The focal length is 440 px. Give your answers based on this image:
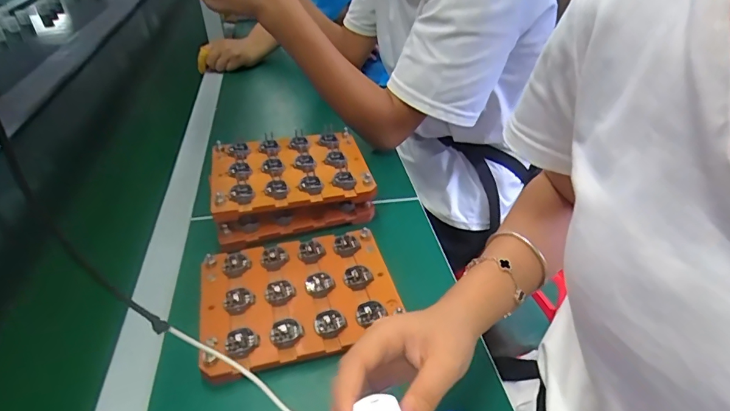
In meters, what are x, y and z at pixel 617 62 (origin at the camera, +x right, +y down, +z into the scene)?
(0.128, -0.072, 0.226)

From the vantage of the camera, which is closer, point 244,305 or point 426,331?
point 426,331

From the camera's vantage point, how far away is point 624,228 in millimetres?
210

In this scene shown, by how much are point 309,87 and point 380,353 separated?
84.8cm

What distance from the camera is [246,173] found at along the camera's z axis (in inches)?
21.11

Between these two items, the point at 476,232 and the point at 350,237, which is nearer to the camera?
the point at 350,237

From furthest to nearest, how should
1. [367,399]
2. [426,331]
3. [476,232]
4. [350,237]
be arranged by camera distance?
1. [476,232]
2. [350,237]
3. [426,331]
4. [367,399]

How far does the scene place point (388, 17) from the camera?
2.639 ft

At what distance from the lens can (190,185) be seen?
1059 millimetres

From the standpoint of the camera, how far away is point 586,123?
0.251 m

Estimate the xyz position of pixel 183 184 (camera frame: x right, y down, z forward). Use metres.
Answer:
(-0.424, -0.049, 1.038)

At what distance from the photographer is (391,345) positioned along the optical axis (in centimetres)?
27.3

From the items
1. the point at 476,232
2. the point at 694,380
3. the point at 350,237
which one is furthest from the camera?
the point at 476,232

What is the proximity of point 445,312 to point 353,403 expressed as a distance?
105 mm

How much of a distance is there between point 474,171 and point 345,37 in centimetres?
37.2

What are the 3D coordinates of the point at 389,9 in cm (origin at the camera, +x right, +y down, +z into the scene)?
(4.4, -35.2, 79.7)

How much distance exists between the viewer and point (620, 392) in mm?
226

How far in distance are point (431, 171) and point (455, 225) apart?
0.105 metres

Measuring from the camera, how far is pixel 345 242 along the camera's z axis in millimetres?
496

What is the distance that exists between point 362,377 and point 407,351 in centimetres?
4.2

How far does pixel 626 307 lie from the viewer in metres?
0.206

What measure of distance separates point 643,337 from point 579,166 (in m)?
0.098
